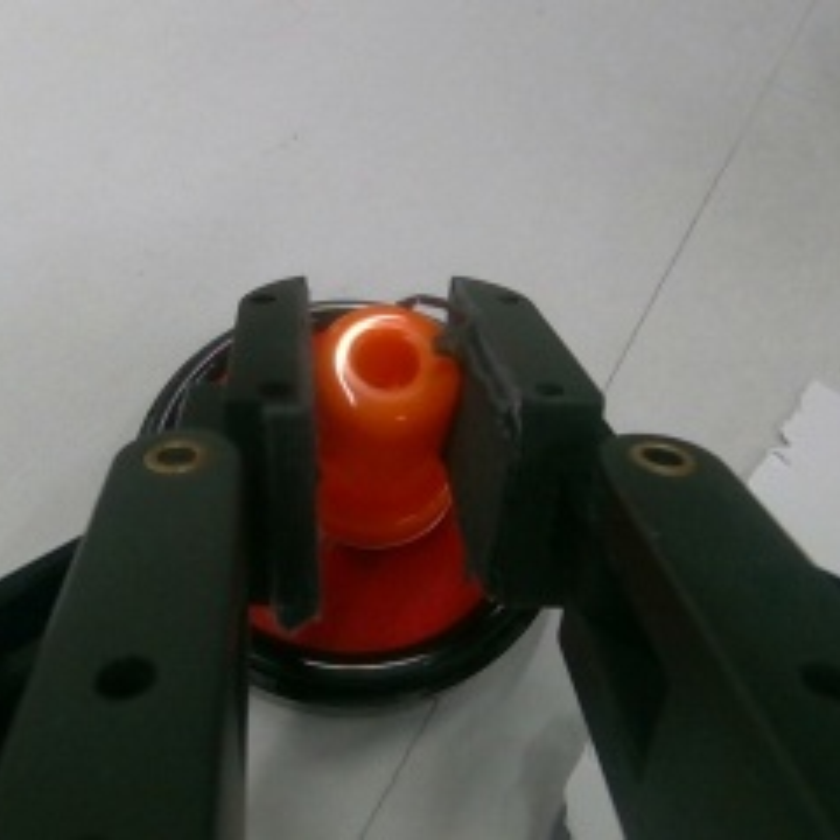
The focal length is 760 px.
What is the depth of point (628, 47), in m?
0.19
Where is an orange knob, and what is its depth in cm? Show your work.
Pixel: (383, 376)
Opposite edges: (386, 306), (386, 544)
Size in pixels = 544 − 306 = 238 px
Real size ≈ 3.2 cm
Distance = focal length × real size ÷ size in pixels = 760 × 3.2 ÷ 238 = 10.2 cm
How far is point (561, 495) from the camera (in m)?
0.08
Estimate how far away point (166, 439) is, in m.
0.07
